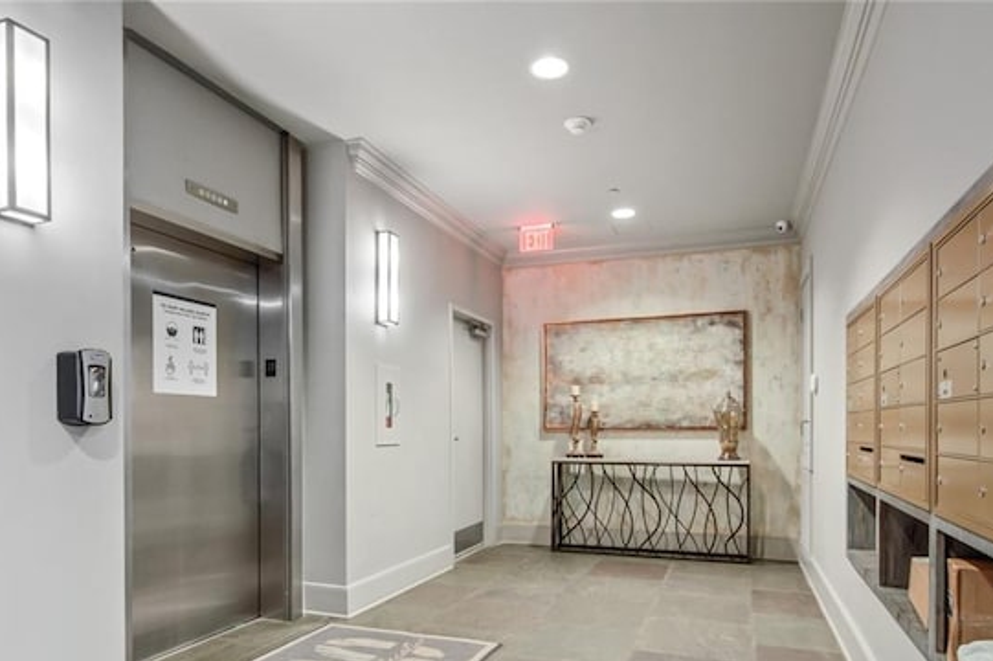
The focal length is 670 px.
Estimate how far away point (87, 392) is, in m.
2.209
